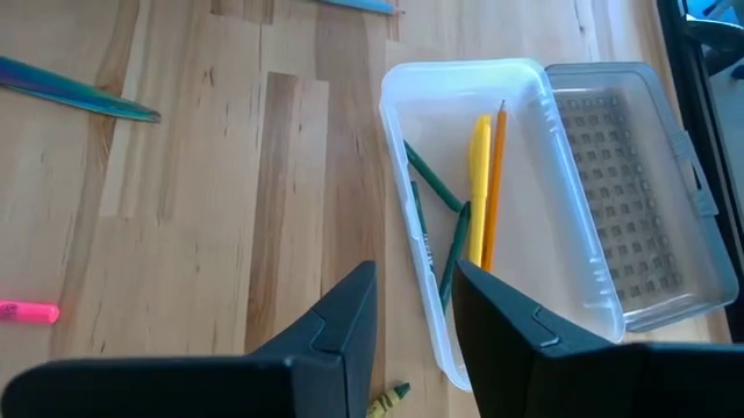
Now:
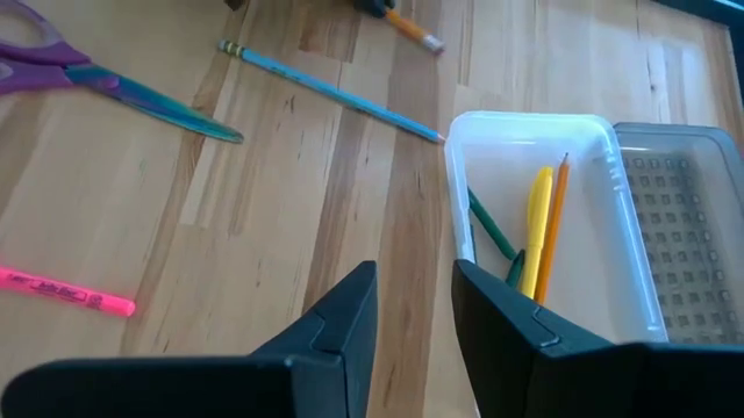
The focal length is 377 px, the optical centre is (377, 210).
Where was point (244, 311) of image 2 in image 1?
[186, 299]
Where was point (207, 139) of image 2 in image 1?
[118, 121]
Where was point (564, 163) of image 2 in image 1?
[501, 110]
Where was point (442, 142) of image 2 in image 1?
[376, 99]
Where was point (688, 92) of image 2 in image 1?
[615, 30]
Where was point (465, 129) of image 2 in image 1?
[398, 84]
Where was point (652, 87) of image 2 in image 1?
[581, 28]
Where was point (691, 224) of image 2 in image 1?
[624, 158]
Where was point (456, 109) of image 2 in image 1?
[388, 65]
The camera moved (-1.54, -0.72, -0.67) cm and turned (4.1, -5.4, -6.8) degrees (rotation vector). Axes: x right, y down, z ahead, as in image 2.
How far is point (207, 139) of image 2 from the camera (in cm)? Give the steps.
Match in image 1: (118, 121)
Lens distortion: small
With the camera's turn undone = (118, 121) rotated by (-4.1, 5.4, 6.8) degrees = (180, 127)
Shift in x = 180 - 207 = -27 px
Pixels from centre = 180 - 377 = -197 px
Depth = (focal length * move right - pixels from centre * move ahead) / shift = (377 * (-1.54) - (-197) * (-0.67)) / (-27) = (-580.58 - 131.99) / (-27) = -712.57 / (-27) = 26.4 cm
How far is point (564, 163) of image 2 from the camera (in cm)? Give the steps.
Match in image 1: (501, 110)
Lens distortion: small
With the camera's turn undone = (501, 110) rotated by (-4.1, 5.4, 6.8) degrees = (549, 153)
Shift in x = 549 - 564 = -15 px
Pixels from centre = 549 - 377 = 172 px
Depth = (focal length * move right - pixels from centre * move ahead) / shift = (377 * (-1.54) - 172 * (-0.67)) / (-15) = (-580.58 - (-115.24)) / (-15) = -465.34 / (-15) = 31.0 cm
